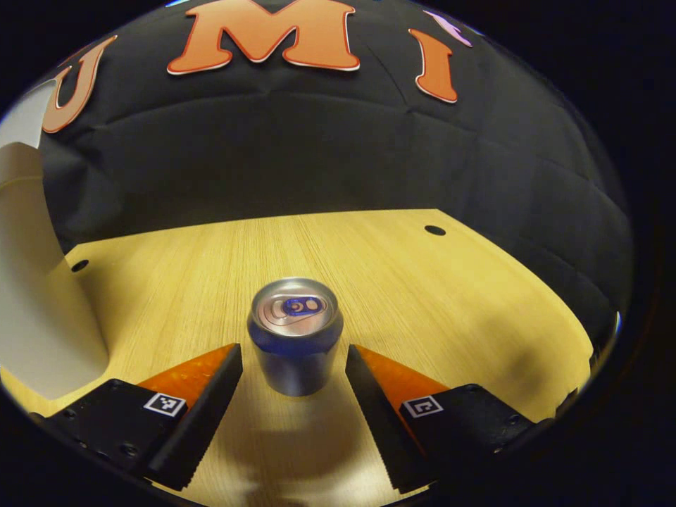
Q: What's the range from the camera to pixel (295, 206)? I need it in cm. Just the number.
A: 53.2
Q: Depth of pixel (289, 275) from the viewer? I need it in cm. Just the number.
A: 34.5
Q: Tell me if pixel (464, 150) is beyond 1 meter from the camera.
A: No
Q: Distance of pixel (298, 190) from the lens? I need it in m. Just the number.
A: 0.503
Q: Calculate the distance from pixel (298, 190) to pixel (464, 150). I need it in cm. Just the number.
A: 53.0
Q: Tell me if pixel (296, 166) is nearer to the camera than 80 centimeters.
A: Yes
